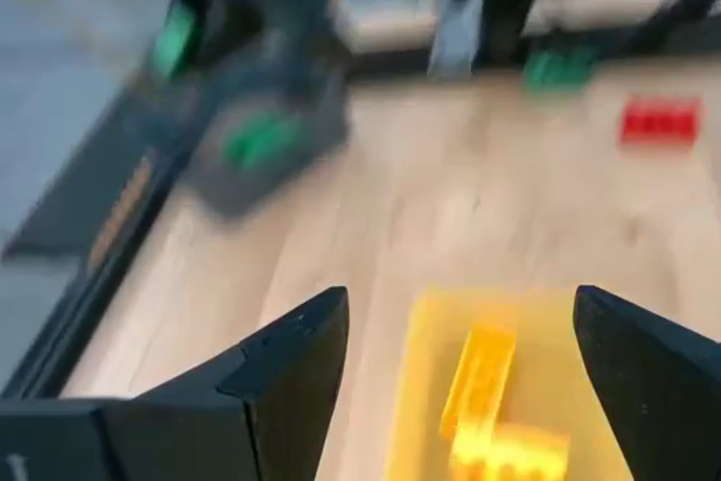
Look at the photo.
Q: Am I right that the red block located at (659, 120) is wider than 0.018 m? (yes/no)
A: Yes
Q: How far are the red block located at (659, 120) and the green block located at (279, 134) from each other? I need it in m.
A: 0.343 m
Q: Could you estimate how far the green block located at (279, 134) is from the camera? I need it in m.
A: 0.418 m
